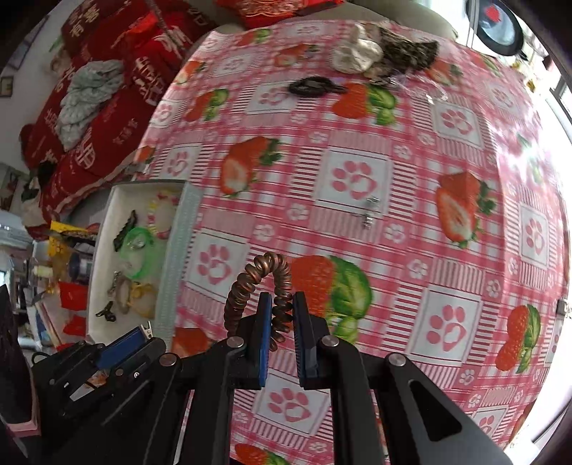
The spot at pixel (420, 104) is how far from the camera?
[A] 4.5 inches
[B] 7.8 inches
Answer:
[B]
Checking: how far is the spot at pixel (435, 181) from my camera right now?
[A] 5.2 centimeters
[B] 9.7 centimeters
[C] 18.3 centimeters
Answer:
[C]
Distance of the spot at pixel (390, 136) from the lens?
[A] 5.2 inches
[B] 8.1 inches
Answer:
[B]
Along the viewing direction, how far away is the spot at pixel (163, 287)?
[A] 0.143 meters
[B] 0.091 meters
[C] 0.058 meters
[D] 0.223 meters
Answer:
[D]
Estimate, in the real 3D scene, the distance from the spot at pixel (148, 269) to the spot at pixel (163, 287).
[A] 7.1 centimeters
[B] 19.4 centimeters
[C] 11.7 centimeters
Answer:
[A]
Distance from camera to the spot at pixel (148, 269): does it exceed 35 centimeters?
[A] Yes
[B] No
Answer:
[B]
